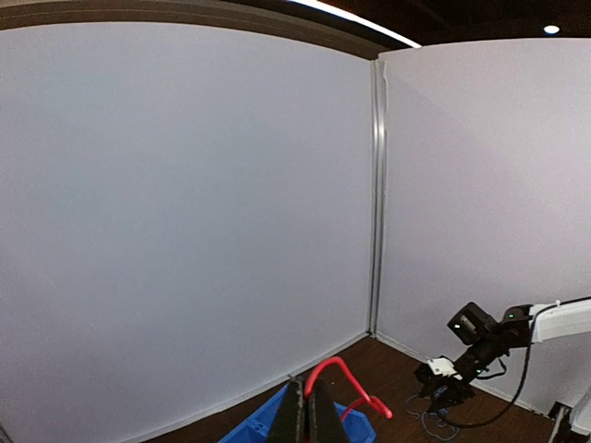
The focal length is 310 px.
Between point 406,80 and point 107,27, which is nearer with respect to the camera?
point 107,27

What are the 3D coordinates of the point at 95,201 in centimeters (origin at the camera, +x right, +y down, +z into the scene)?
(-39.4, -5.6, 49.9)

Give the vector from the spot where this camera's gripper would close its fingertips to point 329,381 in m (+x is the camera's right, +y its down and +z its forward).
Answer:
(0.074, 0.387, 0.744)

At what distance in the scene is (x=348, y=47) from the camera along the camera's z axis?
314.9 cm

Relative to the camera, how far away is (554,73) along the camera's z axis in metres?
0.495

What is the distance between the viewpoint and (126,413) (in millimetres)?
582

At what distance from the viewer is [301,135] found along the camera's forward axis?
0.767m

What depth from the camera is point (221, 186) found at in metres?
0.661

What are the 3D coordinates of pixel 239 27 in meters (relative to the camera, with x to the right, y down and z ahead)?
(-0.609, -1.944, 2.491)

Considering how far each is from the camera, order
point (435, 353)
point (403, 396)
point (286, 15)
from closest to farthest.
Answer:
point (403, 396), point (435, 353), point (286, 15)

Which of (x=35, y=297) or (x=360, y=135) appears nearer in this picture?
(x=35, y=297)

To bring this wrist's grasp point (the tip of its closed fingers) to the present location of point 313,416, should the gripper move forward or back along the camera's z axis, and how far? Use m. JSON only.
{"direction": "back", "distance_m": 0.023}

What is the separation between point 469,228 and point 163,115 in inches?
31.29

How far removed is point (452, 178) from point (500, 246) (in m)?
0.229

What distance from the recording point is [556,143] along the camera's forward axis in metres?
0.538

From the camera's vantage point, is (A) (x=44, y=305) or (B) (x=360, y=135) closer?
(A) (x=44, y=305)

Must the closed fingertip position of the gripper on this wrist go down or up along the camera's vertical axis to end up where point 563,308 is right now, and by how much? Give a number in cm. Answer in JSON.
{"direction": "down", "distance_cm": 8.1}

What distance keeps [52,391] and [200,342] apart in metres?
0.388

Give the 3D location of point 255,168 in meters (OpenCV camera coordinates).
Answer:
(-0.111, -0.145, 0.705)

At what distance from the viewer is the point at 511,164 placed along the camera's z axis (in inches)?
25.32

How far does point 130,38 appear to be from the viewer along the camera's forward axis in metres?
0.455

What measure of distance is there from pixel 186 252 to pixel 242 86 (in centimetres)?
38.7

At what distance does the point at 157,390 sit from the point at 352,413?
1.514ft

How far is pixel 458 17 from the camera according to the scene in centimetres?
265.3

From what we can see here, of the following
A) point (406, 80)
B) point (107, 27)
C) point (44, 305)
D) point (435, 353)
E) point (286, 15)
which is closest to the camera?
point (107, 27)

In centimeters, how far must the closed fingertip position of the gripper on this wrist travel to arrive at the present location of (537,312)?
54.6

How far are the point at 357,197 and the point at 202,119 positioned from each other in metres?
0.527
